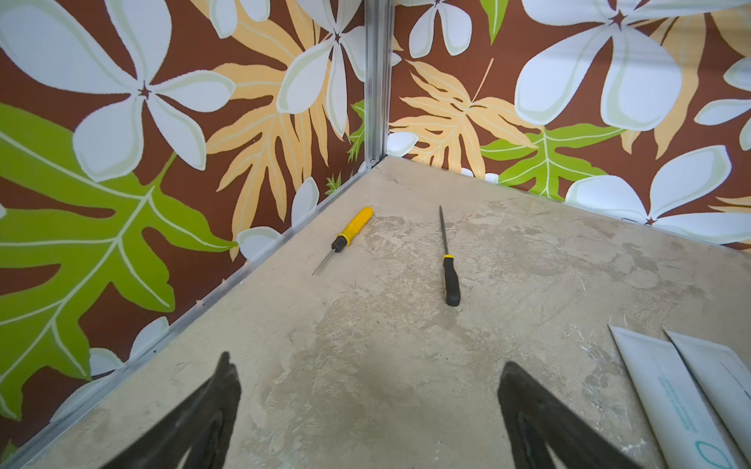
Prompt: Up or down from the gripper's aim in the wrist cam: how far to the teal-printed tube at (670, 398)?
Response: down: 4.4 inches

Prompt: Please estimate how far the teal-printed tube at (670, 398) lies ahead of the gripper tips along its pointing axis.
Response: approx. 2.5 inches

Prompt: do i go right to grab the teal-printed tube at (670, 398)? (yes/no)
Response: yes

